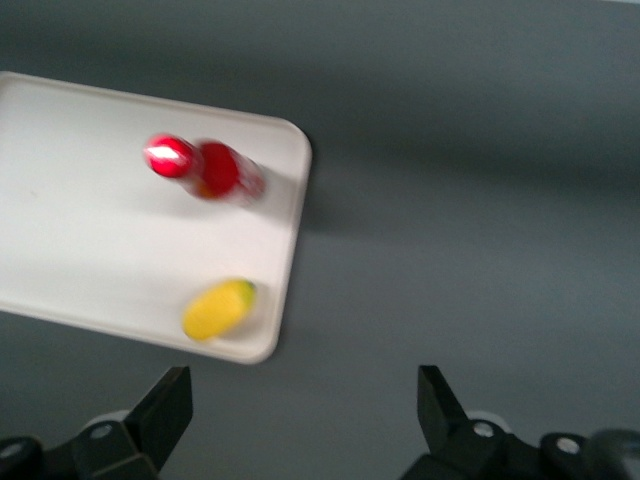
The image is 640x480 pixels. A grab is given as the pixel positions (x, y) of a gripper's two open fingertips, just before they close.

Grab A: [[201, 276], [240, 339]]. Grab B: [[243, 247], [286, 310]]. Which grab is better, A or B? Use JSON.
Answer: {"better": "A", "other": "misses"}

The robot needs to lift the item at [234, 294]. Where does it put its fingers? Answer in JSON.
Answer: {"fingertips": [[207, 280], [241, 331]]}

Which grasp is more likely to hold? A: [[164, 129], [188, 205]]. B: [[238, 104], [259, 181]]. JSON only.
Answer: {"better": "A", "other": "misses"}

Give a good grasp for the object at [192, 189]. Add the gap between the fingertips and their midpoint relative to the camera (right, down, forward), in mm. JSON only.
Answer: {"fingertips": [[183, 201], [210, 134]], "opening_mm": 51, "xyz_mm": [-91, -51, 274]}

